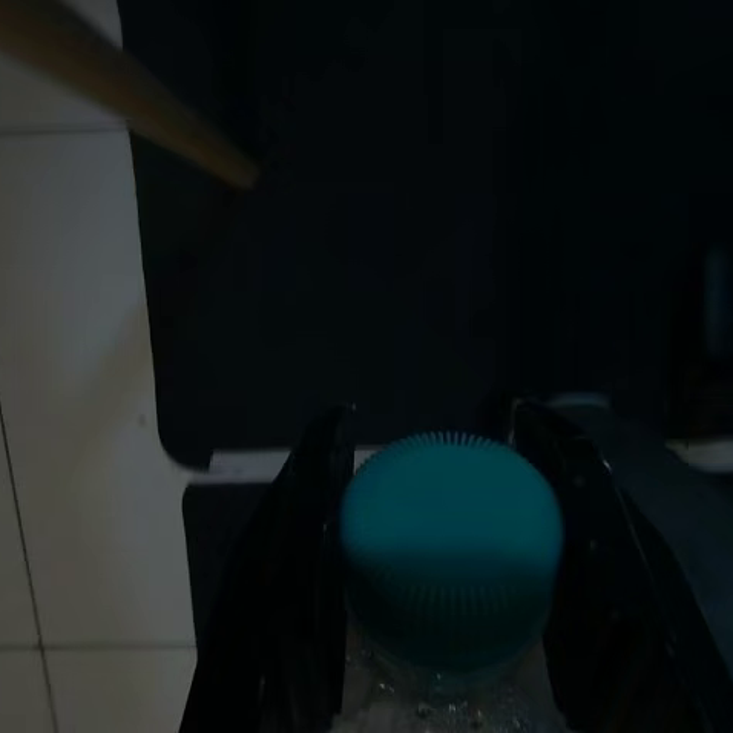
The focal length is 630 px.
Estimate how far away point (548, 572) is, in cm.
7.1
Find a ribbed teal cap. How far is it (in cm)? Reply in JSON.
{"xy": [450, 522], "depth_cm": 7.2}
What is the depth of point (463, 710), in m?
0.08
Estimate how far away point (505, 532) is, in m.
0.07
